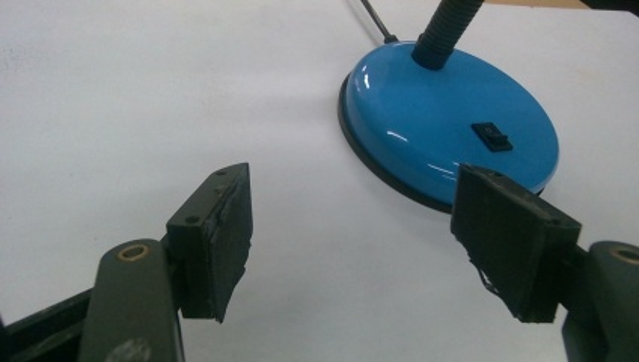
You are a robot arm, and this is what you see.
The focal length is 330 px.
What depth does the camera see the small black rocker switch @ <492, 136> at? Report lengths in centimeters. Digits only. 18.1
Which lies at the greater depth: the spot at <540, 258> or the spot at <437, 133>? spot at <437, 133>
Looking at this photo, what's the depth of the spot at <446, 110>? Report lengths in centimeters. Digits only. 19.2
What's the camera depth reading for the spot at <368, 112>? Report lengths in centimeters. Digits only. 18.3
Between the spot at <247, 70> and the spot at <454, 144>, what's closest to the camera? spot at <454, 144>
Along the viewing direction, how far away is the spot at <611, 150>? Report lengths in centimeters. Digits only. 25.0
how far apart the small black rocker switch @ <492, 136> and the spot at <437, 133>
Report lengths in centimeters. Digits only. 3.1
